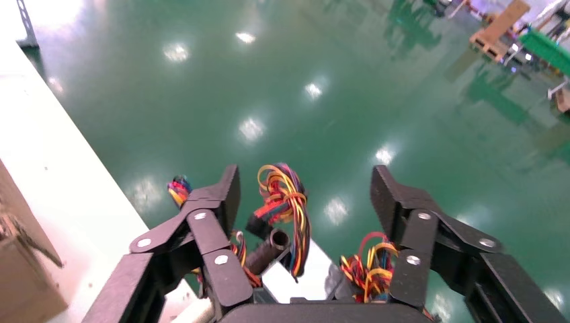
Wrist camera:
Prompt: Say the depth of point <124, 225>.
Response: 530 millimetres, roughly.

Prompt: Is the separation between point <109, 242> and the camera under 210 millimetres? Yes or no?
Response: no

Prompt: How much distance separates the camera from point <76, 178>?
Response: 538 millimetres from the camera.

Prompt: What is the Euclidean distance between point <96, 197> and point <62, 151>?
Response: Roughly 116 millimetres.

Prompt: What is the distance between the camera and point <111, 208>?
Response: I'd estimate 537 millimetres.

